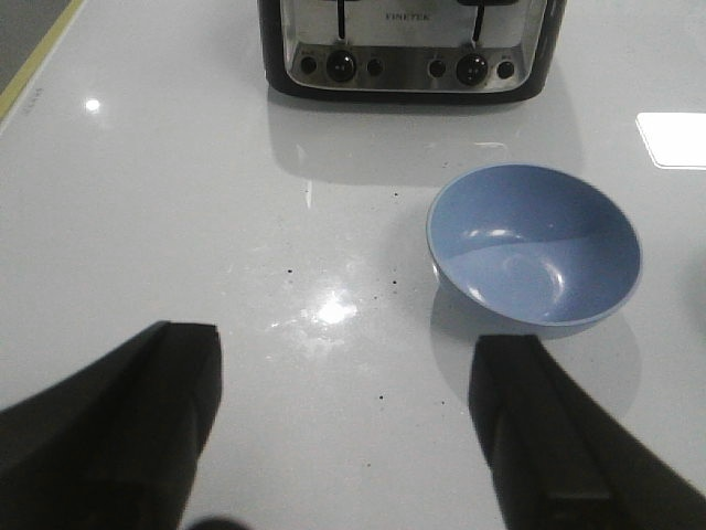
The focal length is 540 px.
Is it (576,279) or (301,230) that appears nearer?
(576,279)

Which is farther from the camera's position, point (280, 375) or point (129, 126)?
point (129, 126)

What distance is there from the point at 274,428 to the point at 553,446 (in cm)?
27.2

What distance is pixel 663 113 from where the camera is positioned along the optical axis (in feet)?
1.676

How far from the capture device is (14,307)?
38.2 cm

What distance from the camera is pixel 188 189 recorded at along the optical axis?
0.455 metres

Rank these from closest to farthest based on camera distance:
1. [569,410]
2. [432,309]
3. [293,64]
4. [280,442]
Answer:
[569,410] → [280,442] → [432,309] → [293,64]

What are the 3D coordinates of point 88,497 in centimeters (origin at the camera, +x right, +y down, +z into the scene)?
(-3.5, 3.4, 7.2)

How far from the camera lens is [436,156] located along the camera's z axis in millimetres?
478

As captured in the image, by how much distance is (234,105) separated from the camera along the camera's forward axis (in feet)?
1.729

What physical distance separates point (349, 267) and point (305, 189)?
0.090 meters

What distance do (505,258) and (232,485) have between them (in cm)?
24.0

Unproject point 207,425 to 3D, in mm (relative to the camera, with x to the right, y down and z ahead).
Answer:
(-28, 35, 104)

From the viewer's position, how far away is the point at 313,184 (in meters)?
0.457

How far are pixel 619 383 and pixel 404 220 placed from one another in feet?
0.615

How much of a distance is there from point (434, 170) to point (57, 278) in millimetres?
306

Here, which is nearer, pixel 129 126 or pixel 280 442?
pixel 280 442

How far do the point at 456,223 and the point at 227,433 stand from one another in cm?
21.0

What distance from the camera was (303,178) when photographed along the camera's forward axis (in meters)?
0.462

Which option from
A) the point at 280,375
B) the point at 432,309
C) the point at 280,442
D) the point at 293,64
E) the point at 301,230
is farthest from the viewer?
the point at 293,64

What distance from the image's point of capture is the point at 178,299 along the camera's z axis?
38.5 cm

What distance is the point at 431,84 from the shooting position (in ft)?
1.591

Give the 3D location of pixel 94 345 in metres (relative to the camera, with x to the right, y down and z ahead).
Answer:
(-0.173, 0.070, 0.363)
